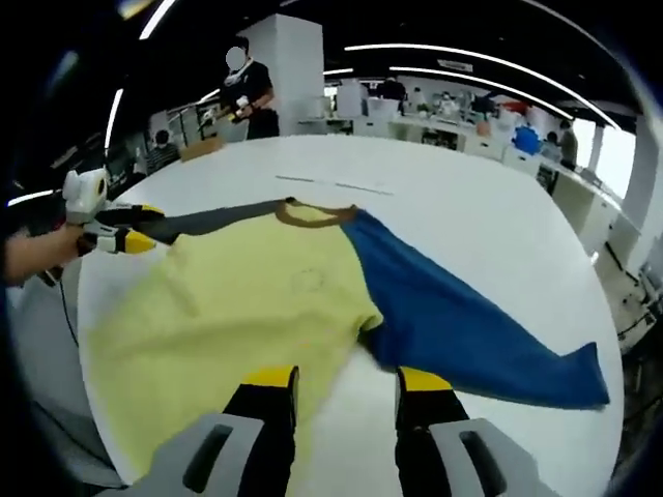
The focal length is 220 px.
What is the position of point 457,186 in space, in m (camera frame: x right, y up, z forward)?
(0.261, 0.180, 0.426)

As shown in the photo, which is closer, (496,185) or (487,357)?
(487,357)

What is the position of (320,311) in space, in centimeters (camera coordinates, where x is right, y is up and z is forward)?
(-1.9, -4.0, 19.2)

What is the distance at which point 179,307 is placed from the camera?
19.5 centimetres

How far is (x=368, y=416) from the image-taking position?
0.13 m

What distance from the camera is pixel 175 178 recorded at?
27.88 inches

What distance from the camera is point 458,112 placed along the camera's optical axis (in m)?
3.92

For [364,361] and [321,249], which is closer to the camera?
[364,361]

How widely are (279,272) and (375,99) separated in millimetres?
2410

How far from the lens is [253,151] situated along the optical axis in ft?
2.71

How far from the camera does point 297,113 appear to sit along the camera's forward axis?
2285 mm

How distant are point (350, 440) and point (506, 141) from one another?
247.1 centimetres

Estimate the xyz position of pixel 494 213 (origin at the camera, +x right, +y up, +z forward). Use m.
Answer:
(0.289, 0.099, 0.335)

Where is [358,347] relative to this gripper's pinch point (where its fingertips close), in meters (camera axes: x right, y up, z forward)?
(0.002, -0.010, 0.041)

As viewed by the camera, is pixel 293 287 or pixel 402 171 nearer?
pixel 293 287

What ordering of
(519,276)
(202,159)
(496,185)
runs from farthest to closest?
(202,159)
(496,185)
(519,276)

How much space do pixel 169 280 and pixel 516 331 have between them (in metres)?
0.41

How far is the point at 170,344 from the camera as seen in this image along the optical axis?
6.34 inches

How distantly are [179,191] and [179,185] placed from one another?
3.35 inches

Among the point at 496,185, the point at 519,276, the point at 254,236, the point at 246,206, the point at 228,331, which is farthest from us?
the point at 496,185

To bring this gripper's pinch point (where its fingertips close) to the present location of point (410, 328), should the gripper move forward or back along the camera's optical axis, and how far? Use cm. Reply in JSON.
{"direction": "forward", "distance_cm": 4.4}

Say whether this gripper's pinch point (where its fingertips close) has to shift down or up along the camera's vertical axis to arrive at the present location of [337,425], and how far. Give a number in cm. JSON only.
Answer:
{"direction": "down", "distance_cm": 5.3}

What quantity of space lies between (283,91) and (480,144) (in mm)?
2272

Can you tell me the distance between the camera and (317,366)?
153 millimetres

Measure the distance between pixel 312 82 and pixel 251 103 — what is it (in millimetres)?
1843

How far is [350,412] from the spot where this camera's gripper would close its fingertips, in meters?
0.05

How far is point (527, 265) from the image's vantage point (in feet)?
0.75
